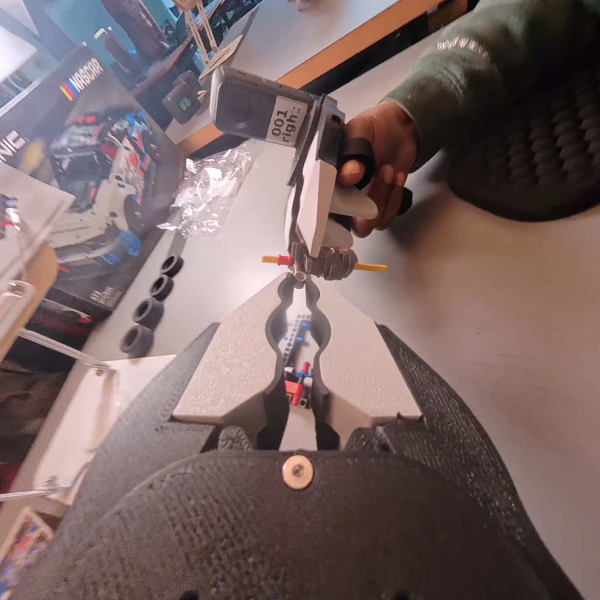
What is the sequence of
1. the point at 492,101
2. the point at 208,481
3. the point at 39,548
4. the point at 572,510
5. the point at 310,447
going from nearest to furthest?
the point at 208,481 → the point at 572,510 → the point at 310,447 → the point at 492,101 → the point at 39,548

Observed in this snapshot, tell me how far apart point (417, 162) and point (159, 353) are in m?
0.398

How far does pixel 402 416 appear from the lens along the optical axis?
0.065 meters

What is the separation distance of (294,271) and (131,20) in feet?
15.588

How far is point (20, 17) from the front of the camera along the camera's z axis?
0.383 meters

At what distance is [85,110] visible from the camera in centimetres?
42.4

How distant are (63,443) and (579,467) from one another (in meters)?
0.527

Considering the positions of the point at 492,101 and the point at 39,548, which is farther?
the point at 39,548

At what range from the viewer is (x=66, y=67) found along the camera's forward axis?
40.4cm

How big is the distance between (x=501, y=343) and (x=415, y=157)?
187 millimetres

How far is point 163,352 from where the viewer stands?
1.154ft

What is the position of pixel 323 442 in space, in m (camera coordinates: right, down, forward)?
(0.019, 0.114, 0.202)

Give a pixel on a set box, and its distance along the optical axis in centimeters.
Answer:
(97, 156), 44.2 centimeters

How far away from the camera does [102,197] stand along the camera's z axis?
45.0 centimetres

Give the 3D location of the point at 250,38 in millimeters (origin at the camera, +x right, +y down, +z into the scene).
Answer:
(-168, -884, 850)

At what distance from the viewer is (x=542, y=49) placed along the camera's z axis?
0.741ft

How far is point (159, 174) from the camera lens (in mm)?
534

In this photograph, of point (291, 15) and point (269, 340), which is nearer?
point (269, 340)

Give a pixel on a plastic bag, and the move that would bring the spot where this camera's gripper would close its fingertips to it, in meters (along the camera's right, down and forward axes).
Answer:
[207, 191], offset (-0.181, -0.198, 0.342)
